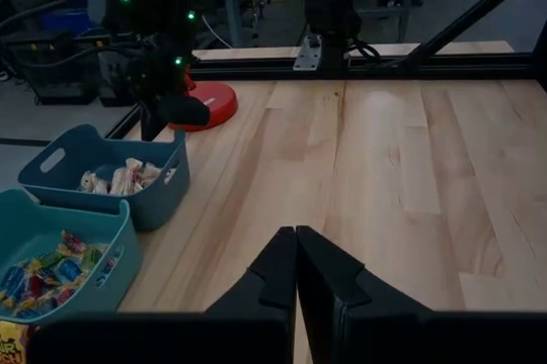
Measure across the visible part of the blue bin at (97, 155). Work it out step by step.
Real size ≈ 21.5 cm
Edge pixels: (23, 170), (188, 183)
Size in pixels = √((188 - 23)² + (183 - 170)²) = 166 px
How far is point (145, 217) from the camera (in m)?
0.405
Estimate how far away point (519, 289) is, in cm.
31.2
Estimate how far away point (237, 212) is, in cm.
43.3
